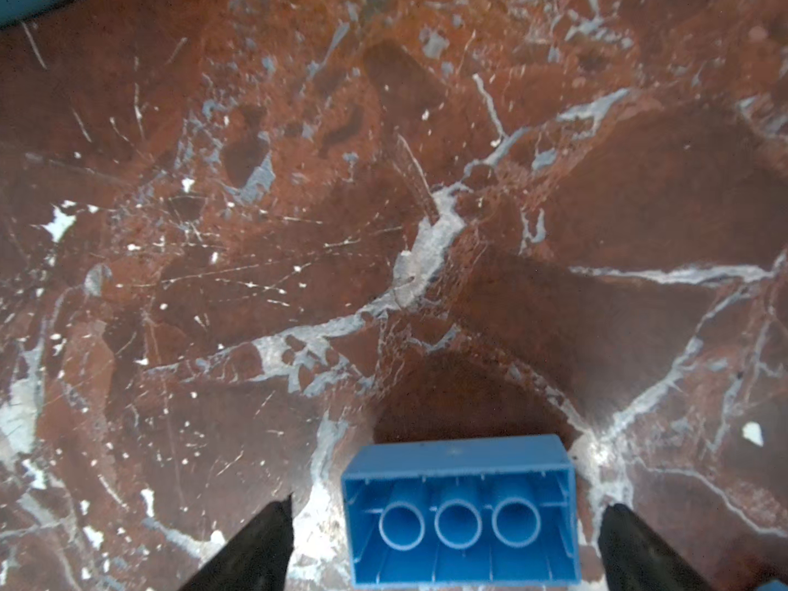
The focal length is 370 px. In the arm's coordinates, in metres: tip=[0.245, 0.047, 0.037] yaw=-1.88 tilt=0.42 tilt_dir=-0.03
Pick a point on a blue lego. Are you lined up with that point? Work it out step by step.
Blue lego: at (460, 512)
Spot straight below the gripper: (442, 492)
Gap right in the image ~ 0.005 m
Gap up in the image ~ -0.007 m
Image right, in the arm's axes = (cos(yaw), sin(yaw)) = (cos(-1.88), sin(-1.88)) = (-0.304, -0.953)
Image up, in the arm's axes = (-sin(yaw), cos(yaw)) = (0.953, -0.304)
Move = gap right * image right + gap up * image up = 0.005 * (-0.304, -0.953) + (-0.007) * (0.953, -0.304) = (-0.008, -0.003) m
Target = tip + move = (0.245, 0.047) + (-0.008, -0.003) = (0.237, 0.044) m
Length of the move = sqrt((-0.008)**2 + (-0.003)**2) = 0.009 m
Lined up (within 0.02 m)? 0.009 < 0.02, so yes
